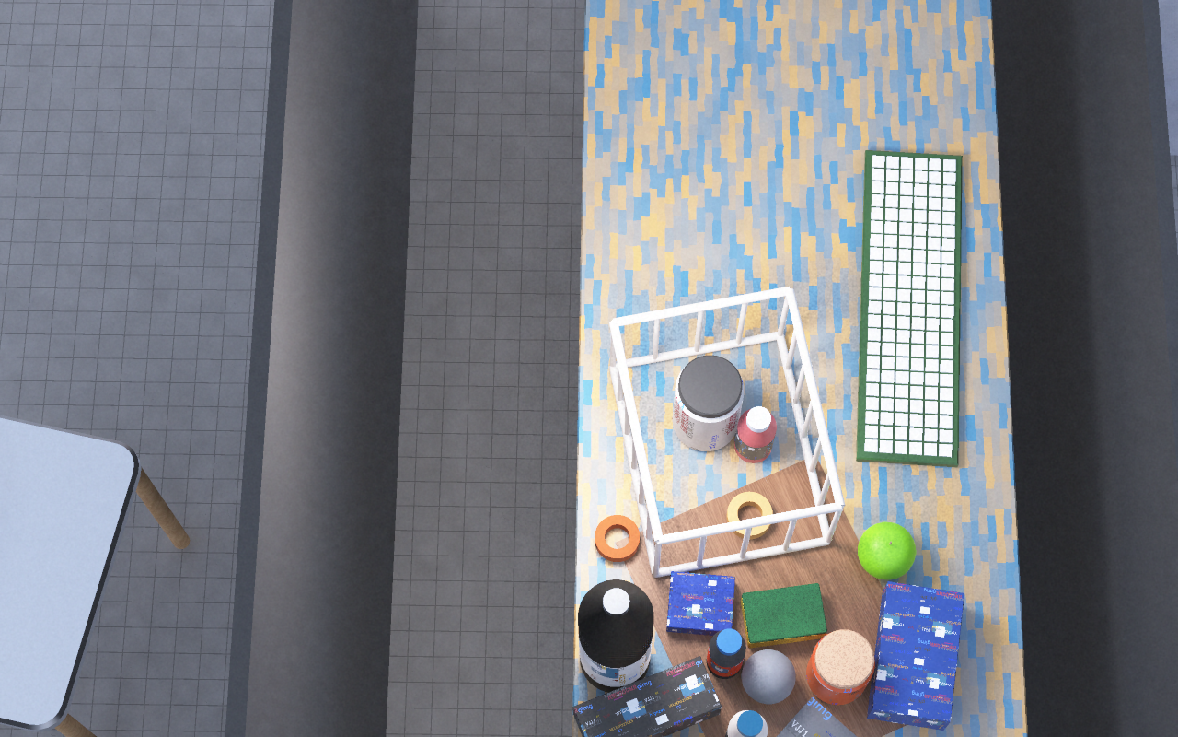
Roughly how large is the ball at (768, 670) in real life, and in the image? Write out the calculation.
Actual span ≈ 6.5 cm
Opposite edges: (768, 649), (768, 703)
Apparent span = 703 - 649 = 54 px
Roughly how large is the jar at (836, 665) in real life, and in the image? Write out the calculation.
Actual span ≈ 7.4 cm
Opposite edges: (812, 653), (868, 681)
Apparent span = sqrt((868 - 812)^2 + (681 - 653)^2) = 63 px
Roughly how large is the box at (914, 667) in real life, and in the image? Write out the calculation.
Actual span ≈ 16.9 cm
Opposite edges: (908, 724), (924, 587)
Apparent span = sqrt((924 - 908)^2 + (724 - 587)^2) = 138 px
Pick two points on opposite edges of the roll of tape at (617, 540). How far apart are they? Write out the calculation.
Actual span ≈ 5.9 cm
Opposite edges: (617, 515), (617, 561)
Apparent span = 561 - 515 = 46 px
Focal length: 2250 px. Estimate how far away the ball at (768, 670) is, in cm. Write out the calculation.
Depth = focal length * actual span / apparent span = 2250 * 6.5 / 54 = 270.8 cm
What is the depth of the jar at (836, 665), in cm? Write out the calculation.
Depth = focal length * actual span / apparent span = 2250 * 7.4 / 63 = 264.3 cm
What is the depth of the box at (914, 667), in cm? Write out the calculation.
Depth = focal length * actual span / apparent span = 2250 * 16.9 / 138 = 275.5 cm
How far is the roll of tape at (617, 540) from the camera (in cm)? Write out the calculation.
Depth = focal length * actual span / apparent span = 2250 * 5.9 / 46 = 288.6 cm
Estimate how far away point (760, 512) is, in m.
2.867
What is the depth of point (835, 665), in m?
2.698
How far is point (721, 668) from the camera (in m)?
2.740
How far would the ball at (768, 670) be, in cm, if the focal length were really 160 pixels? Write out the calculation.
Depth = focal length * actual span / apparent span = 160 * 6.5 / 54 = 19.3 cm
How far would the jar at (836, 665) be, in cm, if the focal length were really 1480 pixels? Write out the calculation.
Depth = focal length * actual span / apparent span = 1480 * 7.4 / 63 = 173.8 cm
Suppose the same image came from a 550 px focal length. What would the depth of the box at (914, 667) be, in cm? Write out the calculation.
Depth = focal length * actual span / apparent span = 550 * 16.9 / 138 = 67.4 cm
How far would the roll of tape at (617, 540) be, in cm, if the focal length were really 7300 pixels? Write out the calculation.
Depth = focal length * actual span / apparent span = 7300 * 5.9 / 46 = 936.3 cm
